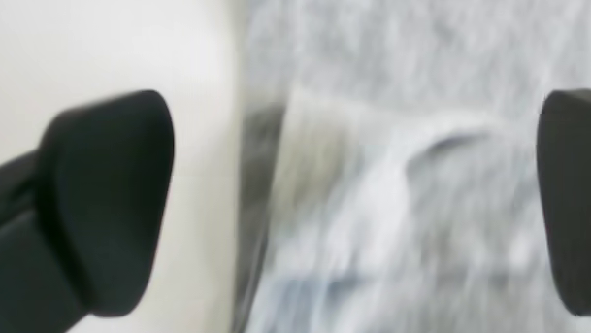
Guess how far the point at [509, 107] is from the lens. Use m. A rough figure will do. Tell me briefly. Answer: 0.18 m, roughly.
I want the one farther from the camera, the point at [381, 307] or the point at [275, 63]. Answer in a sentence. Answer: The point at [275, 63] is the farther one.
Work out how far the point at [275, 63] is from the point at [509, 107]. Use m. A rough figure will do. Tell me briefly. Answer: Just about 0.09 m.
the depth at the point at [333, 225]? Use m. A rough figure will do. Answer in a sentence. Answer: It's 0.17 m away.
How far does the camera sit from the point at [504, 155]? Use m. A rough figure will do. Tell me briefly. Answer: 0.17 m from the camera.
Give the depth of the point at [518, 129] relative to the camera. Use m. A rough figure will do. Answer in a sentence. Answer: It's about 0.18 m away.
